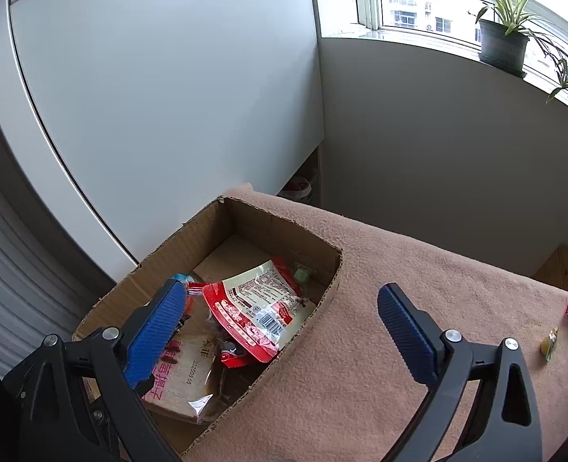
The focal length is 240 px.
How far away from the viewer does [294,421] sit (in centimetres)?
16.5

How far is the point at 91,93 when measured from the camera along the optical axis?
0.505 ft

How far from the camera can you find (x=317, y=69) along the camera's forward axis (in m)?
0.536

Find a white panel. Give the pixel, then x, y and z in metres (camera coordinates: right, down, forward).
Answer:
(160, 104), at (-0.150, -0.151, 0.237)

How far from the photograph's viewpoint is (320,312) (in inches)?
7.98

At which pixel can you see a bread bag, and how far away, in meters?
(184, 367), 0.168 meters

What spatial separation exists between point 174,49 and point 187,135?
12.2cm

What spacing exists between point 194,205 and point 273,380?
0.268 m

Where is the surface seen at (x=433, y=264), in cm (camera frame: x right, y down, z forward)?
(17.7, 4.3, 24.7)

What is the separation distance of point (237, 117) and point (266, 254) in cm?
23.5

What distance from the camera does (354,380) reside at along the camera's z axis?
0.185 m

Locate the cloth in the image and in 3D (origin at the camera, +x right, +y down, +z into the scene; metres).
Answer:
(396, 266), at (0.129, 0.042, 0.255)

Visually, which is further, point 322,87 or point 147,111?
point 322,87

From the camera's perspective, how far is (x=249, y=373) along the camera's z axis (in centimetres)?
19.8

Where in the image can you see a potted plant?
(503,40)

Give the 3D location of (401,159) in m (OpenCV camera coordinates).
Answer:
(0.340, -0.200, 0.620)

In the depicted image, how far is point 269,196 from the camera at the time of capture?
361mm

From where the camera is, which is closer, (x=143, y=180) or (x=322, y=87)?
(x=143, y=180)

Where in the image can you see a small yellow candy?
[549, 342]

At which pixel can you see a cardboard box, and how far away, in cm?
(329, 266), 23.3 cm

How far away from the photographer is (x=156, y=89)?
0.222 meters

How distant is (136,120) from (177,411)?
294mm
